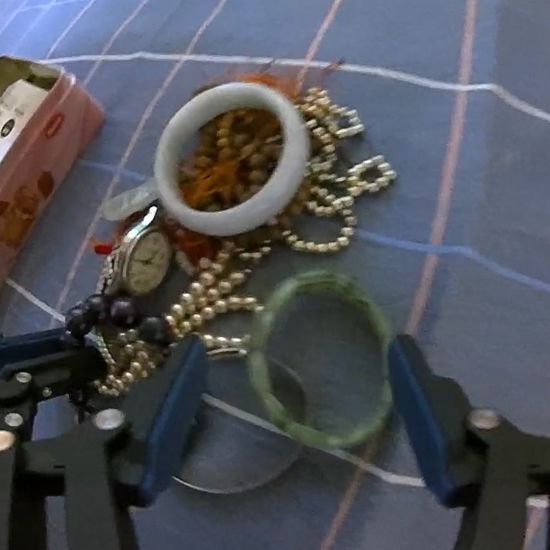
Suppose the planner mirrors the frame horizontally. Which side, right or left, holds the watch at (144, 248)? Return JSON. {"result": "right"}
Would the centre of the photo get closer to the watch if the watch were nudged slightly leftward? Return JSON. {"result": "no"}
